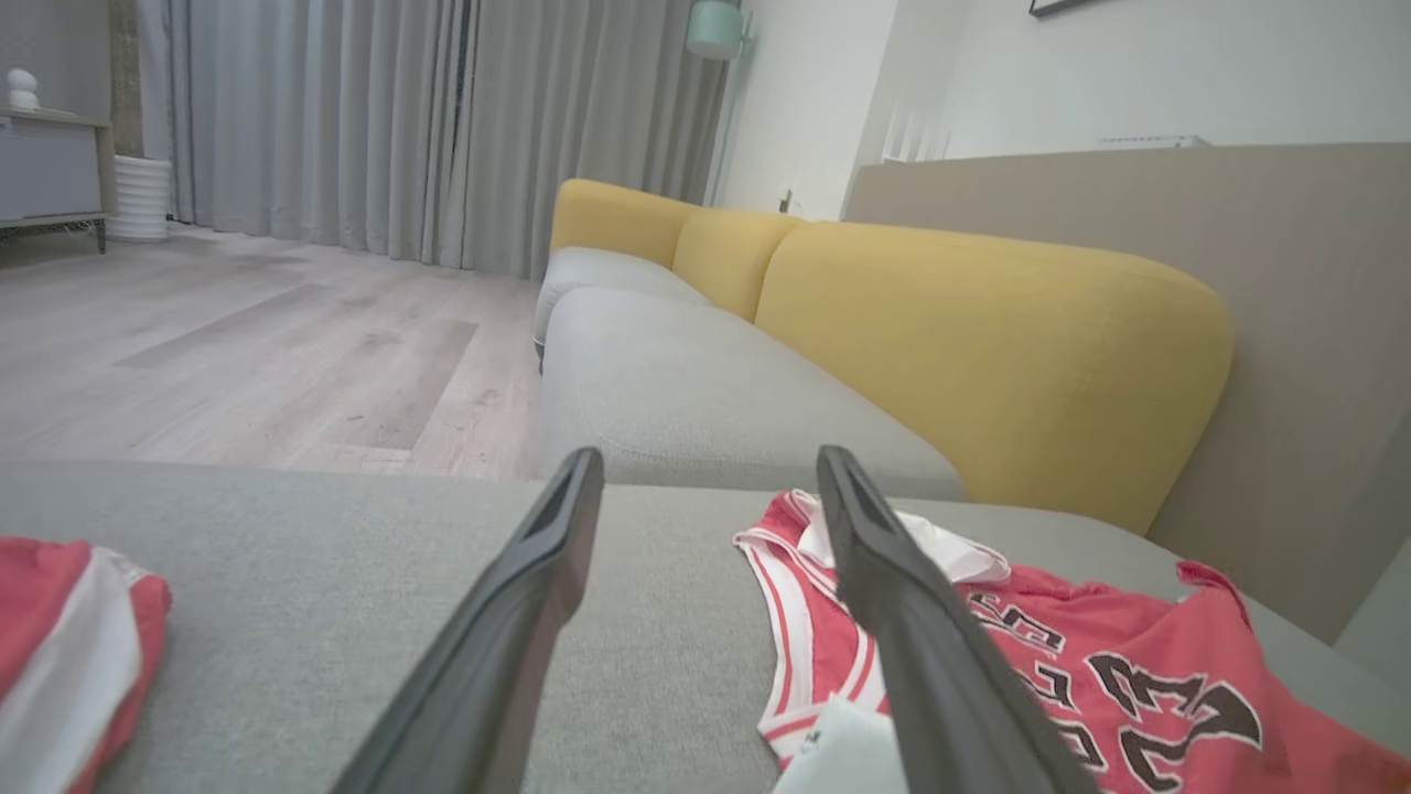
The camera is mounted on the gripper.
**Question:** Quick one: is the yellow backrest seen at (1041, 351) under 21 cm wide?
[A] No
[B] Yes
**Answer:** [A] No

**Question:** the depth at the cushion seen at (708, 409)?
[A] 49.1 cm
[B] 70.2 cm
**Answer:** [B] 70.2 cm

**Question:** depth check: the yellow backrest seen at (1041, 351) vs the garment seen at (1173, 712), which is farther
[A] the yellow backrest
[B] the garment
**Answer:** [A] the yellow backrest

